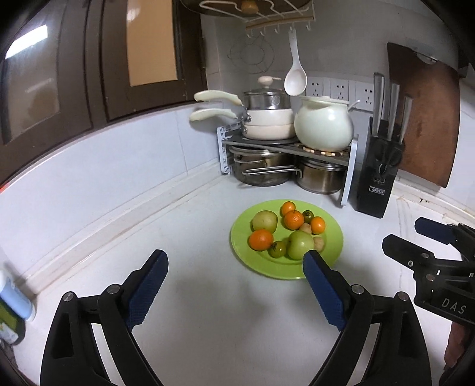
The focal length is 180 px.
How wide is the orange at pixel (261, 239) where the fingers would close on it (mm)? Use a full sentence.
The orange at pixel (261, 239) measures 44 millimetres across.
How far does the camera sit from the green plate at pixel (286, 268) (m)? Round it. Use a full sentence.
From where the picture was taken, the green plate at pixel (286, 268) is about 0.27 metres away.
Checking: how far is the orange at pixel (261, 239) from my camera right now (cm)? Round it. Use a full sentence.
The orange at pixel (261, 239) lies at roughly 30 centimetres from the camera.
